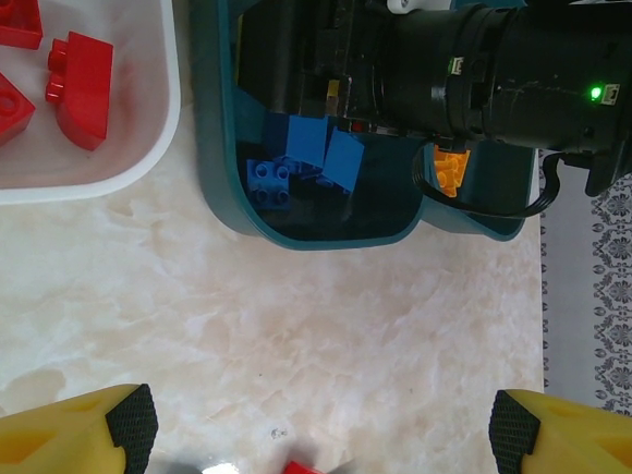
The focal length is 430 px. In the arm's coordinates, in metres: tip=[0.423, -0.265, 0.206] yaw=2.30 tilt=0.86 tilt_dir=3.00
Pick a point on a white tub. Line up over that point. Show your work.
White tub: at (163, 118)
Going straight down, the gripper lands at: (95, 327)
Error right in the image ~ 0.008 m
Error up in the image ~ 0.101 m
Image right, in the arm's axes = (cos(yaw), sin(yaw)) = (cos(2.30), sin(2.30)) = (-0.666, 0.746)
Image up, in the arm's axes = (-sin(yaw), cos(yaw)) = (-0.746, -0.666)
Move = error right * image right + error up * image up = 0.008 * (-0.666, 0.746) + 0.101 * (-0.746, -0.666) = (-0.081, -0.061) m
New position = tip + move = (0.423, -0.265) + (-0.081, -0.061) = (0.342, -0.326) m
Distance to move = sqrt((-0.081)**2 + (-0.061)**2) = 0.101 m
Lined up before moving (within 0.02 m)? 0.101 >= 0.02, so no
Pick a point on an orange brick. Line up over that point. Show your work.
Orange brick: at (449, 167)
Going straight down, the gripper lands at: (95, 327)
Error right in the image ~ 0.264 m
Error up in the image ~ 0.126 m
Image right, in the arm's axes = (cos(yaw), sin(yaw)) = (cos(2.30), sin(2.30)) = (-0.666, 0.746)
Image up, in the arm's axes = (-sin(yaw), cos(yaw)) = (-0.746, -0.666)
Move = error right * image right + error up * image up = 0.264 * (-0.666, 0.746) + 0.126 * (-0.746, -0.666) = (-0.270, 0.113) m
New position = tip + move = (0.423, -0.265) + (-0.270, 0.113) = (0.153, -0.152) m
Distance to move = sqrt((-0.270)**2 + 0.113**2) = 0.293 m
Lined up before moving (within 0.02 m)? 0.293 >= 0.02, so no
